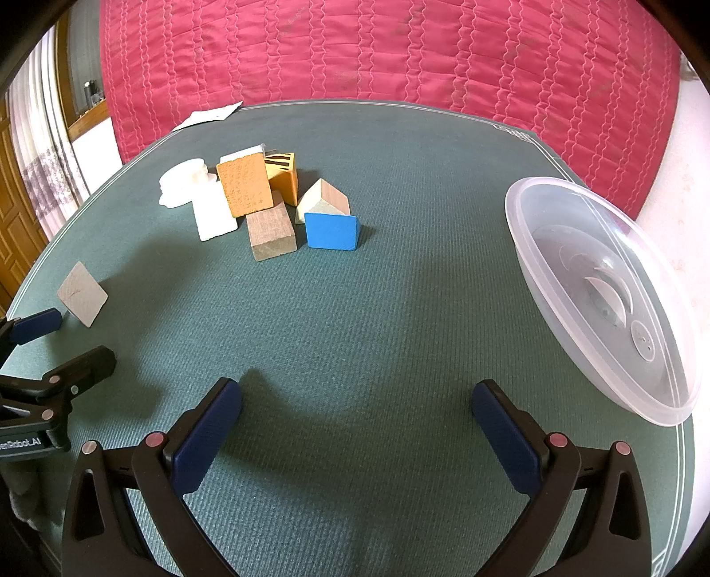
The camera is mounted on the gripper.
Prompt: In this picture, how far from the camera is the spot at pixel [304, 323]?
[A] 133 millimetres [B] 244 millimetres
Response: [A] 133 millimetres

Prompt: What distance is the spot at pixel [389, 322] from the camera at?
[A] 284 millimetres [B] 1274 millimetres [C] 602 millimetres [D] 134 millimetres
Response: [D] 134 millimetres

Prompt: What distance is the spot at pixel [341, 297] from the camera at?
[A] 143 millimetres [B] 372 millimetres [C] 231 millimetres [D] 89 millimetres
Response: [A] 143 millimetres

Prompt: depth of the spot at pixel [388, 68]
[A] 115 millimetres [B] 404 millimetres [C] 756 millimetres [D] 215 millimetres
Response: [B] 404 millimetres

